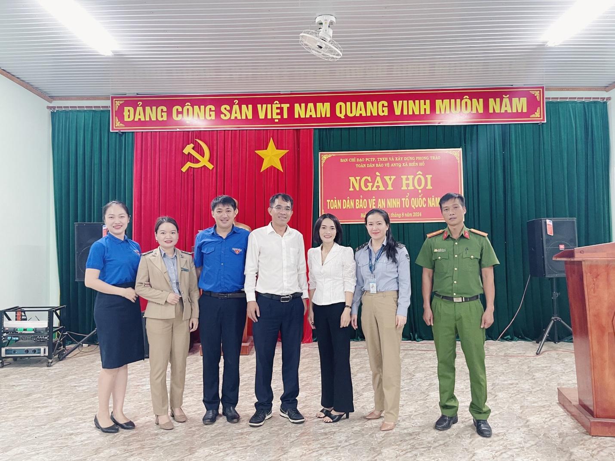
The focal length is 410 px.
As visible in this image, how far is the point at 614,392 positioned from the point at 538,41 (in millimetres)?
3078

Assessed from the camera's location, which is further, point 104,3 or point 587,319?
point 104,3

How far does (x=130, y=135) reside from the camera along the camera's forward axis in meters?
5.09

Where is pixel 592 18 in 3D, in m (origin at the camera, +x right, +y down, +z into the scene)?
(2.38, -1.77, 3.41)

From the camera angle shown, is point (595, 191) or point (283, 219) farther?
point (595, 191)

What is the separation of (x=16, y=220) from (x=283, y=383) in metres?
3.79

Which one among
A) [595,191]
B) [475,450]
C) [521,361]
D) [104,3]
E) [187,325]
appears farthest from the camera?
[595,191]

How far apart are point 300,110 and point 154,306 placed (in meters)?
3.20

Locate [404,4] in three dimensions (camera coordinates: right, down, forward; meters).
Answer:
(0.76, -1.77, 3.20)

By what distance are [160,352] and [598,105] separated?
547 cm

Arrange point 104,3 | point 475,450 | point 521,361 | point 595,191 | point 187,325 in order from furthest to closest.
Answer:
point 595,191 → point 521,361 → point 104,3 → point 187,325 → point 475,450

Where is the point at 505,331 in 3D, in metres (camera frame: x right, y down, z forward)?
(2.33, 1.19, 4.80)

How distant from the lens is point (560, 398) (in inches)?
110

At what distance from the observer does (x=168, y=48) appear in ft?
12.7

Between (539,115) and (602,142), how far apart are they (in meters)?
0.85

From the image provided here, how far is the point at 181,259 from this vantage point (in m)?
2.57

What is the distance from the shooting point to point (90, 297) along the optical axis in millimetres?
4949

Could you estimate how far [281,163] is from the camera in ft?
16.3

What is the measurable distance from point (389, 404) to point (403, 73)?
345 cm

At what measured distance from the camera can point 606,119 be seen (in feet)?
15.9

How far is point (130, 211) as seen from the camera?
5082 mm

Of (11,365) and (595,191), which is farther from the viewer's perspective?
(595,191)

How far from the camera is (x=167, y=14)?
3.30 metres
